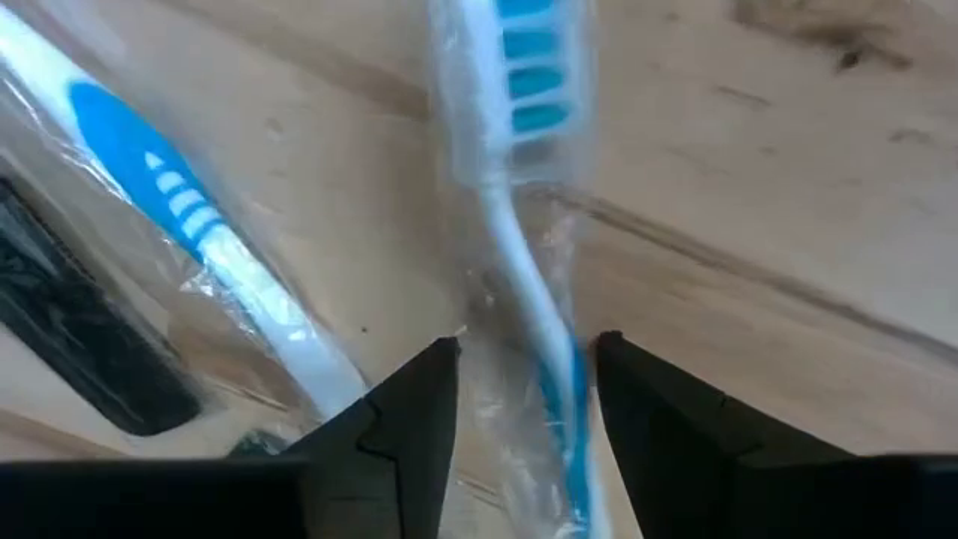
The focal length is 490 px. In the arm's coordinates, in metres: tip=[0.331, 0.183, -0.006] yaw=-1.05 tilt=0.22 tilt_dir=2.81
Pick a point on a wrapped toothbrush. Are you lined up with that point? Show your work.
Wrapped toothbrush: pixel (517, 255)
Where the gripper would land: (535, 353)
Offset right in the picture: about -0.004 m
Offset up in the picture: about 0.025 m
Picture right, in the arm's axes = (cos(yaw), sin(yaw)) = (cos(-1.05), sin(-1.05)) = (0.498, -0.867)
Picture up, in the arm's axes = (-sin(yaw), cos(yaw)) = (0.867, 0.498)
Move = offset right * picture right + offset up * picture up = -0.004 * (0.498, -0.867) + 0.025 * (0.867, 0.498) = (0.020, 0.016) m
Goal = tip + move = (0.331, 0.183) + (0.020, 0.016) = (0.351, 0.199) m
Distance to move = sqrt(0.020^2 + 0.016^2) = 0.026 m
Lined up (within 0.02 m)? 0.026 >= 0.02, so no
